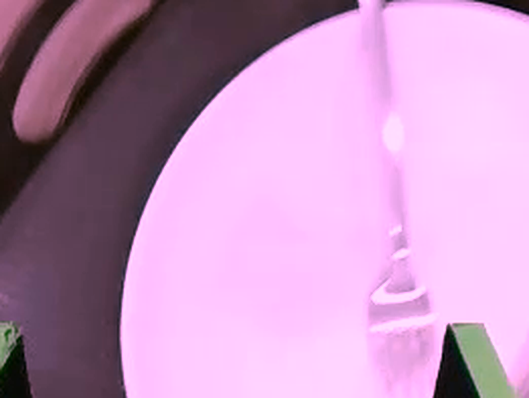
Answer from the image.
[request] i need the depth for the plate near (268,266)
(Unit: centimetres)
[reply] Around 28.3 cm.
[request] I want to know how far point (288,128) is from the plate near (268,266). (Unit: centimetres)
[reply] Around 5.4 cm.
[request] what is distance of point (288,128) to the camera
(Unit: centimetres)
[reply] Around 28.3 cm.
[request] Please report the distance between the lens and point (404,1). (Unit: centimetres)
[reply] Around 28.8 cm.
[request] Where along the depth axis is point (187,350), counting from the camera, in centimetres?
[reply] Around 27.4 cm.
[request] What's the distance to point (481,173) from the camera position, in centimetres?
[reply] Around 29.5 cm.
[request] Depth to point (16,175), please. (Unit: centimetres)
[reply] Around 28.2 cm.
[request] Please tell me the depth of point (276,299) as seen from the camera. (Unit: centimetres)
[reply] Around 28.4 cm.
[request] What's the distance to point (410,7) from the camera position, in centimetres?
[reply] Around 28.8 cm.
